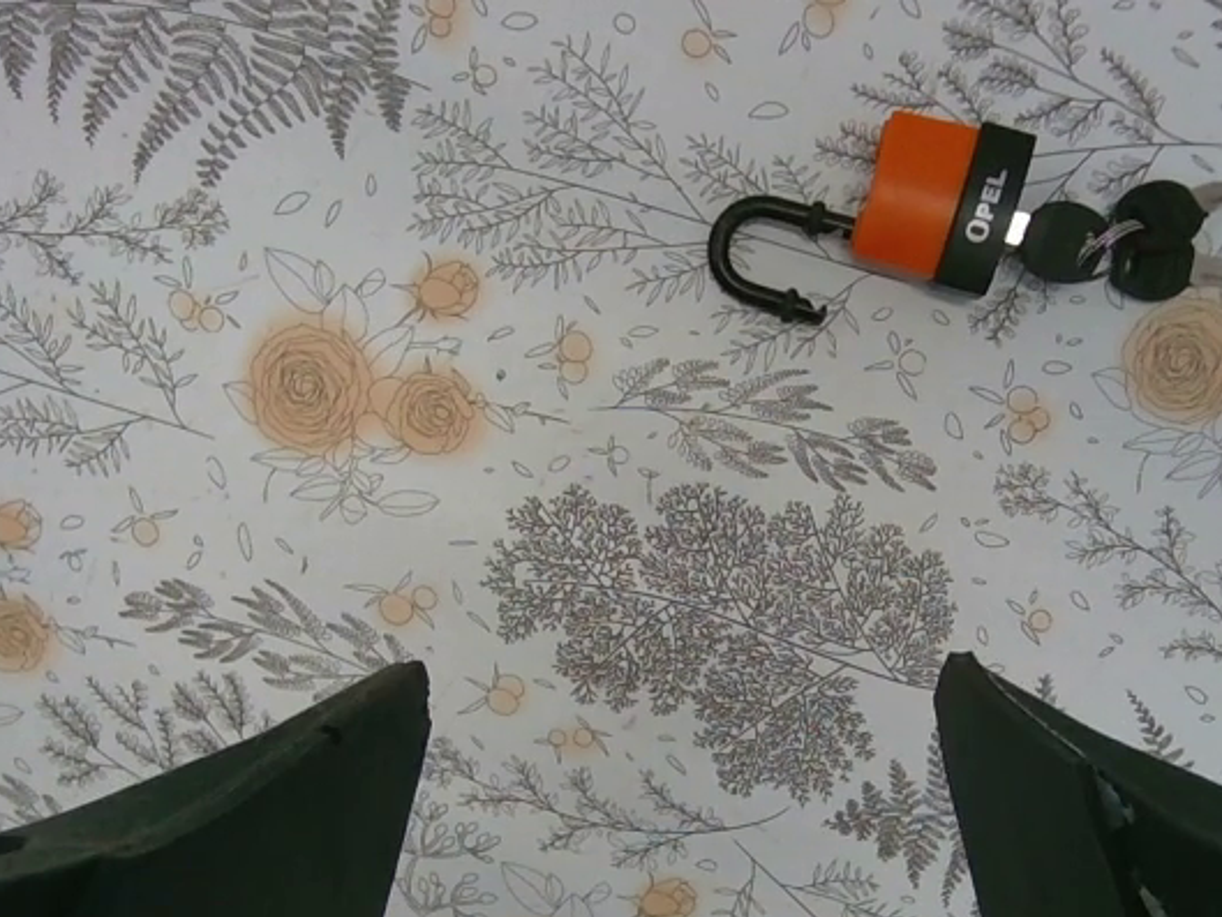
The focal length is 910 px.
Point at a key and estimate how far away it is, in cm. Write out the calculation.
Position in the image: (1063, 229)
Endpoints: (1026, 229), (1102, 255)
Apparent size = sqrt((1102 - 1026)^2 + (255 - 229)^2) = 80 px
Real size ≈ 2.4 cm
Depth = focal length * real size / apparent size = 910 * 2.4 / 80 = 27.3 cm
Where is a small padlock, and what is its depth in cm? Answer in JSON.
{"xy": [934, 220], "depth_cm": 25.7}
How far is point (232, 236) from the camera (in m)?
0.29
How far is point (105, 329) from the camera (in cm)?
29.4
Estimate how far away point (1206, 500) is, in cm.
28.9
